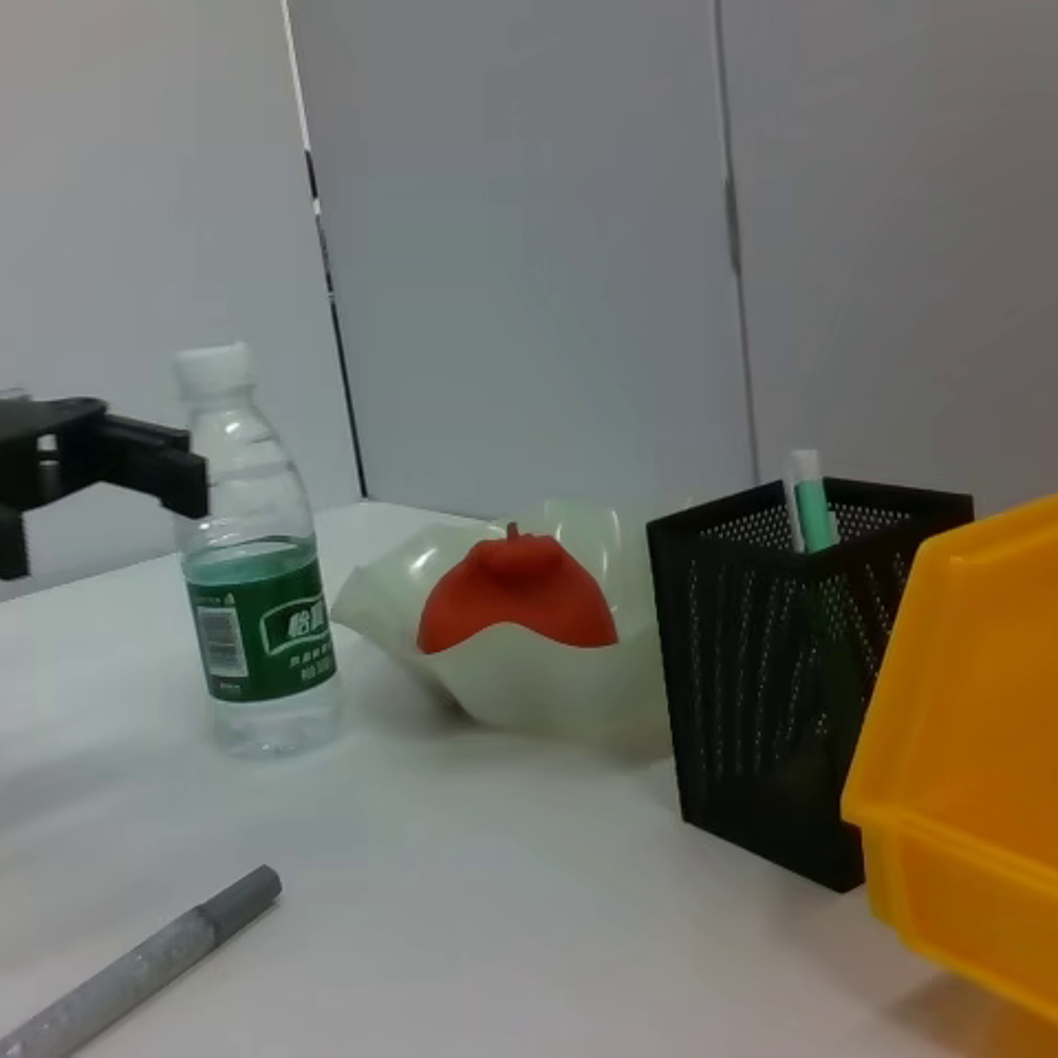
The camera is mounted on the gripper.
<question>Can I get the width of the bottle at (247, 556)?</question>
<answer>Approx. 57 mm.</answer>
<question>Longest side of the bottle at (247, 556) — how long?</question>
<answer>Approx. 176 mm.</answer>
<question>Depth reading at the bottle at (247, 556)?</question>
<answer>Approx. 558 mm.</answer>
